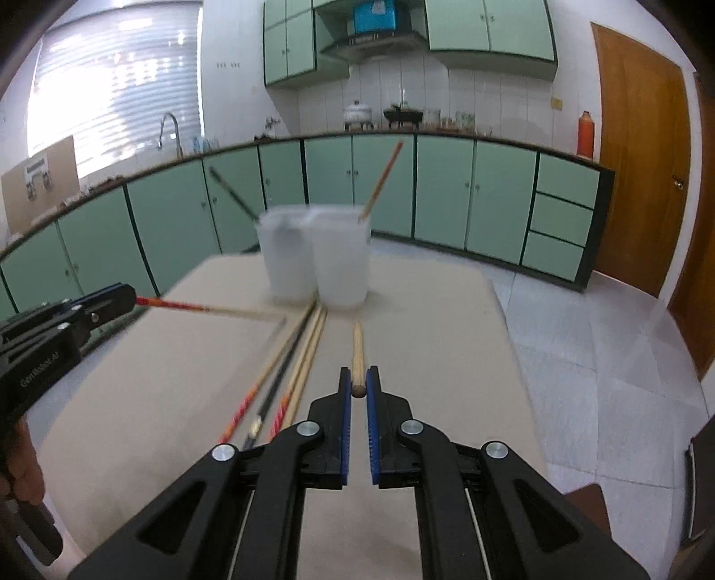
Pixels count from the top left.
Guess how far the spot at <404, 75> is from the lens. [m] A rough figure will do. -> The z-distance from the camera to the spot at <404, 75> is 1.7 m.
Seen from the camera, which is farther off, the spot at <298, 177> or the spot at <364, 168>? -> Of the spot at <298, 177> and the spot at <364, 168>, the one farther from the camera is the spot at <298, 177>.
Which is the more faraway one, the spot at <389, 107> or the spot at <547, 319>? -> Between the spot at <547, 319> and the spot at <389, 107>, the one that lies farther from the camera is the spot at <389, 107>.
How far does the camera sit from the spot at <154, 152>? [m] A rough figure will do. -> The spot at <154, 152> sits 1.4 m from the camera.
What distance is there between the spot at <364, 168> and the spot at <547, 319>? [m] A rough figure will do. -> The segment joining the spot at <364, 168> and the spot at <547, 319> has a length of 1.5 m.
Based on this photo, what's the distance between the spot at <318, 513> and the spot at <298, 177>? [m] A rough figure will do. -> The actual distance between the spot at <318, 513> and the spot at <298, 177> is close to 2.2 m.
